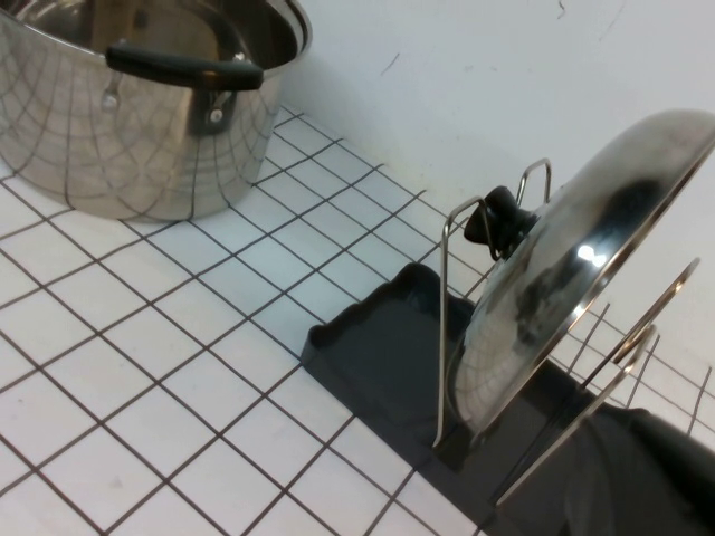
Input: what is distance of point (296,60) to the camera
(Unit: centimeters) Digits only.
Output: 46
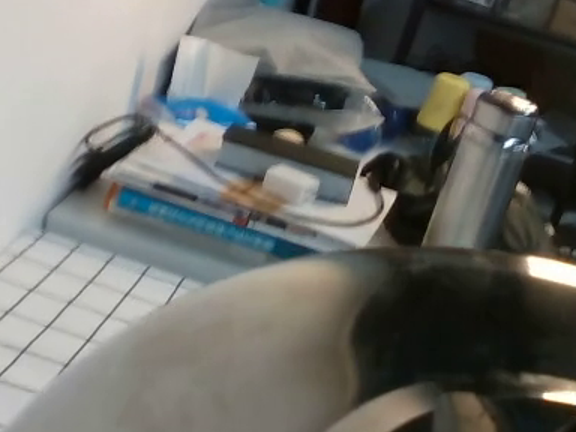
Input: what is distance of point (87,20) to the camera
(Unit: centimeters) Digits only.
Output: 102
